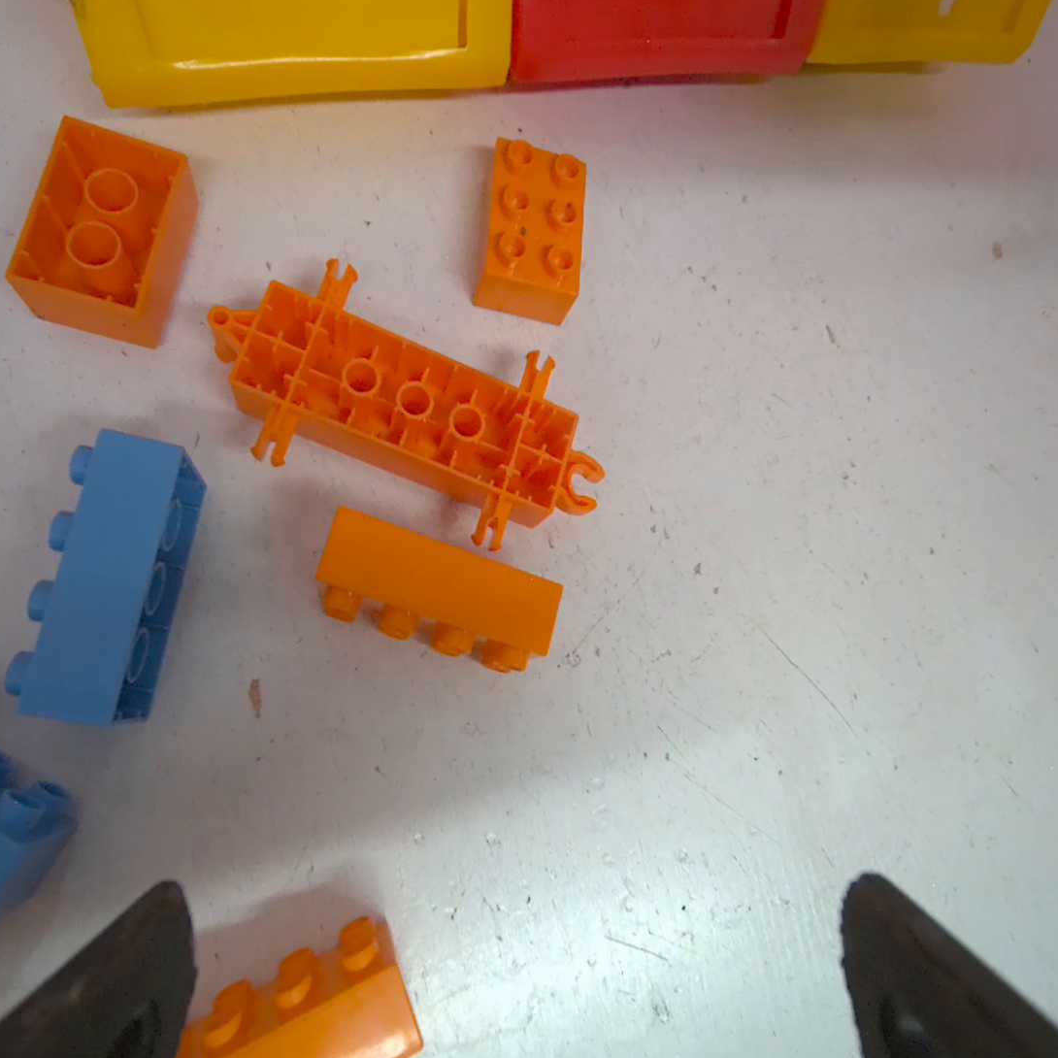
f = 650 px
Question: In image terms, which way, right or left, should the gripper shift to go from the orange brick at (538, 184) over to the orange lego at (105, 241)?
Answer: left

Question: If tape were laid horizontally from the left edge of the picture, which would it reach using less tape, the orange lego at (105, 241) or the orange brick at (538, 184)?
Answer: the orange lego

